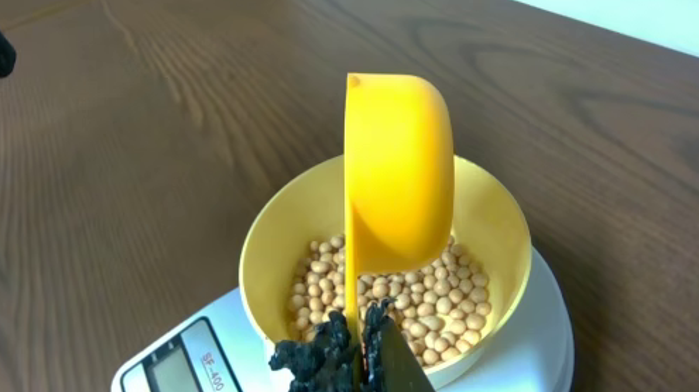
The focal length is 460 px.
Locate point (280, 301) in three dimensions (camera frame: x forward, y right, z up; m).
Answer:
(0.212, -0.032, -0.049)

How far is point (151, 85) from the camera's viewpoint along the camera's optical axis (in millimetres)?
500

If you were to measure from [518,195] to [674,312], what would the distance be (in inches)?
4.20

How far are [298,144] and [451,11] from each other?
0.250 meters

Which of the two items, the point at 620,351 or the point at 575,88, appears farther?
the point at 575,88

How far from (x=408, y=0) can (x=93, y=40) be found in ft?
1.409

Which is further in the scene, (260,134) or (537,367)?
(260,134)

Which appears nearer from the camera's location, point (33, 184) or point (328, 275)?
point (328, 275)

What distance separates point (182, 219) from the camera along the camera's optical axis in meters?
0.343

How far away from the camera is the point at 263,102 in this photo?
1.431ft

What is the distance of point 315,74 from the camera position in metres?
0.455

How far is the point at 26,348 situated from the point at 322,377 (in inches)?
11.71

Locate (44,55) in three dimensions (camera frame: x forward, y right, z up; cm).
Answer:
(61.1, -41.4, 19.1)

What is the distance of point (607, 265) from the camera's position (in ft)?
0.845

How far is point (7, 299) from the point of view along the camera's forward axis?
0.317 metres

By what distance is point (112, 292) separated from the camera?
30.5cm

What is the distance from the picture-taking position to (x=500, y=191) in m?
0.196
